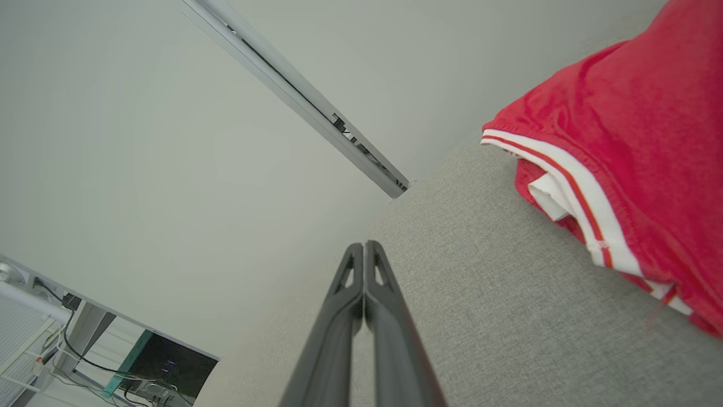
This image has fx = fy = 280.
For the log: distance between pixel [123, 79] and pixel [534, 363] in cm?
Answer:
About 84.3 centimetres, straight-line.
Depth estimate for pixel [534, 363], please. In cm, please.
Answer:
It's about 15.7 centimetres away.
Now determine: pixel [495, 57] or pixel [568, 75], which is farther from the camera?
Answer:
I think pixel [495, 57].
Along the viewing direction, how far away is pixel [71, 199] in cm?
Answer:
I'd say 73.1 centimetres.
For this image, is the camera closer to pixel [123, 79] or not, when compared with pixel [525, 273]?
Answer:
No.
